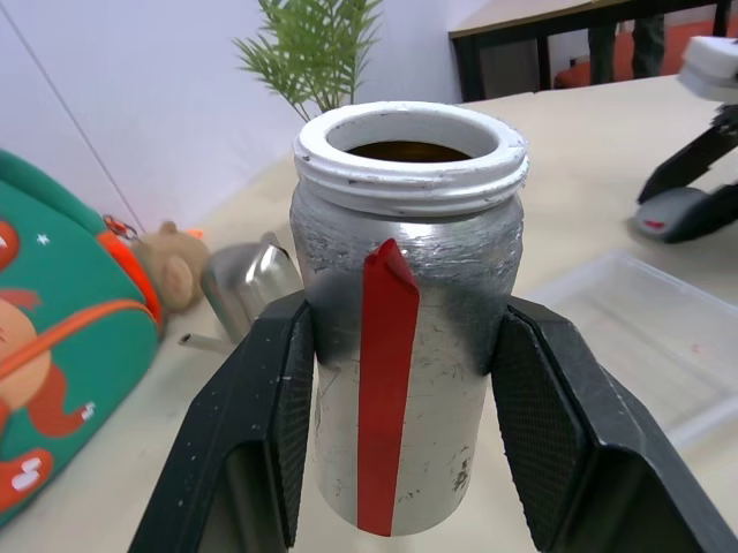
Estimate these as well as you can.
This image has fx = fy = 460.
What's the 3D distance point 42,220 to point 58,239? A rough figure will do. About 2 centimetres.
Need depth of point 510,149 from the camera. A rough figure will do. About 7 centimetres.
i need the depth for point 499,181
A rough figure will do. About 7 centimetres.
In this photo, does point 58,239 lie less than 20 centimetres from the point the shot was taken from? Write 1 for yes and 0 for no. 0
